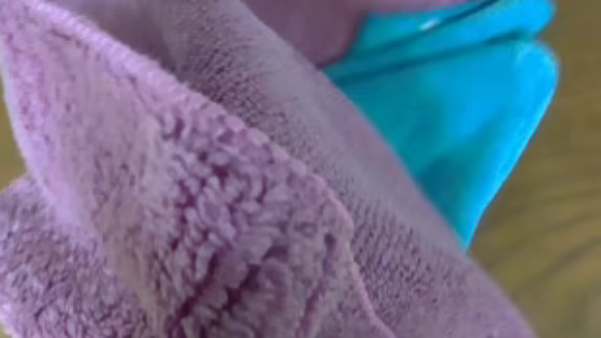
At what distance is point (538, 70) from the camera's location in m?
0.330

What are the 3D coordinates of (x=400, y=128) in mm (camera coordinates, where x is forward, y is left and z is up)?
(322, -49, 21)

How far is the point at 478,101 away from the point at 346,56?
69 millimetres

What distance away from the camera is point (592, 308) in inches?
13.60

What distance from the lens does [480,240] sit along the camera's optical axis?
1.129 feet

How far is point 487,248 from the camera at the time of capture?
344mm

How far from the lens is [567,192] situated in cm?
35.5

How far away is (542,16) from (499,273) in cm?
13.6

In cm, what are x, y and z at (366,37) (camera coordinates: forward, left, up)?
(33.1, -3.3, 6.9)

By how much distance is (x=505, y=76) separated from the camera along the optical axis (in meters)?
0.328

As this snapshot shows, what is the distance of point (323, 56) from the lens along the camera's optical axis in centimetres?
32.9

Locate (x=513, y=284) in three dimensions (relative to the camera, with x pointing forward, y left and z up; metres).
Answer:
(0.342, -0.108, -0.059)

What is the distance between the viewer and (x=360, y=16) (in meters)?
0.333

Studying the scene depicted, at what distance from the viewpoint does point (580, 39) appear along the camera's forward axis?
0.373 metres
